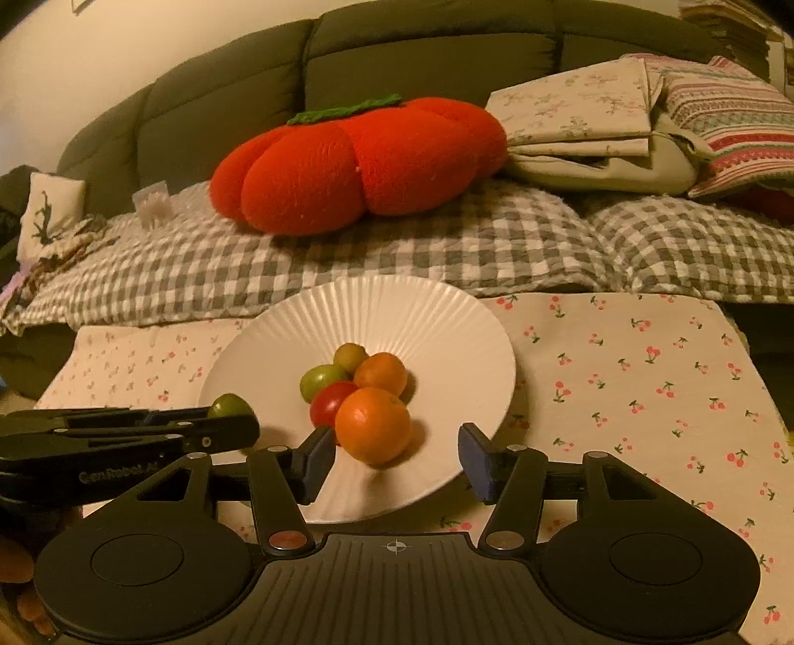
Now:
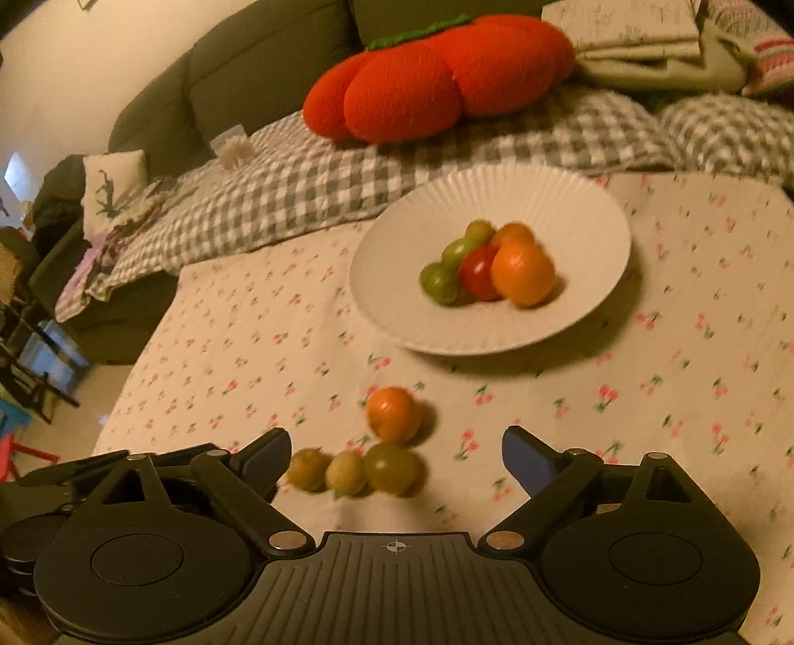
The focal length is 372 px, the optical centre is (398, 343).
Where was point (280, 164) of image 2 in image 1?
[183, 237]
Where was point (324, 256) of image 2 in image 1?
[200, 352]
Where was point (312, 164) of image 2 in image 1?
[209, 245]
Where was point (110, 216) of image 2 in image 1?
[43, 243]
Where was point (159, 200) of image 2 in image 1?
[85, 241]
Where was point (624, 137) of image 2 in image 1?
[541, 249]
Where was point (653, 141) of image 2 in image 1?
[574, 255]
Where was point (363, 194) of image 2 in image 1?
[249, 289]
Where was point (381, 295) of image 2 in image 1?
hidden
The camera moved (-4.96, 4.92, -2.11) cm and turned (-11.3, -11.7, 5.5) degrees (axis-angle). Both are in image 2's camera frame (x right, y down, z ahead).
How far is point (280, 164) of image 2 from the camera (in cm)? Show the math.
Same point in image 1: (183, 237)
Lens distortion: too large to triangulate
Depth ~ 46.4 cm
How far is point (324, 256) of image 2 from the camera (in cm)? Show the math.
Same point in image 1: (200, 352)
Lens distortion: too large to triangulate
Depth ~ 39.2 cm
